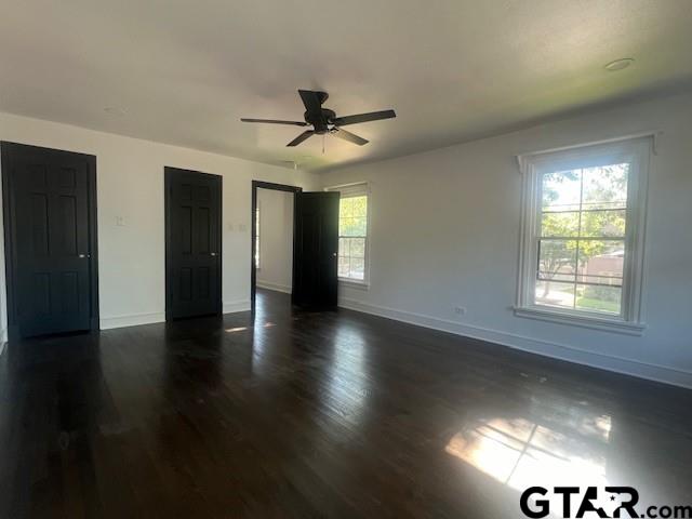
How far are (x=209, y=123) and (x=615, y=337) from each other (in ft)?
16.0

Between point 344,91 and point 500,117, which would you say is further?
point 500,117

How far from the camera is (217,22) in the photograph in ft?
7.07

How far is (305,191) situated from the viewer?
6.66 m

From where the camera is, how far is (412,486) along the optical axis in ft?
5.85

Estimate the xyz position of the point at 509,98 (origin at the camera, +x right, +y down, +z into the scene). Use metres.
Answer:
(1.51, -1.48, 3.22)

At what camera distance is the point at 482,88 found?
9.81 feet

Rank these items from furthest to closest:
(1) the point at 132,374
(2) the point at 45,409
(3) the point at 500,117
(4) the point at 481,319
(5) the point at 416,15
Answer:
(4) the point at 481,319, (3) the point at 500,117, (1) the point at 132,374, (2) the point at 45,409, (5) the point at 416,15

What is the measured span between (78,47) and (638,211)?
4.84m

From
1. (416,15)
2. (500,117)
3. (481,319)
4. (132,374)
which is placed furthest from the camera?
(481,319)

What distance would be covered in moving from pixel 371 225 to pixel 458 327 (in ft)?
7.32

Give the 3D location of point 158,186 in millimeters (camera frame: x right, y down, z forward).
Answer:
(-2665, -1037, 4953)

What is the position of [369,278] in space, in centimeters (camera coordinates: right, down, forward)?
(40, 33, 604)

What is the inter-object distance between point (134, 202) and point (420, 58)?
4146 millimetres

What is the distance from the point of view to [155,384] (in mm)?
2928

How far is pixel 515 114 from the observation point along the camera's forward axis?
3594 mm

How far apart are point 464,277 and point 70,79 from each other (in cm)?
465

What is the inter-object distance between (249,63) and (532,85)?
91.9 inches

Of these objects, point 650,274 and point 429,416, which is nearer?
point 429,416

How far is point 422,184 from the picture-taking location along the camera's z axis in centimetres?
520

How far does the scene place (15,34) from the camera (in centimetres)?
232

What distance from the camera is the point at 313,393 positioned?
2.83 metres

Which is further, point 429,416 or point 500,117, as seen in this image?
point 500,117
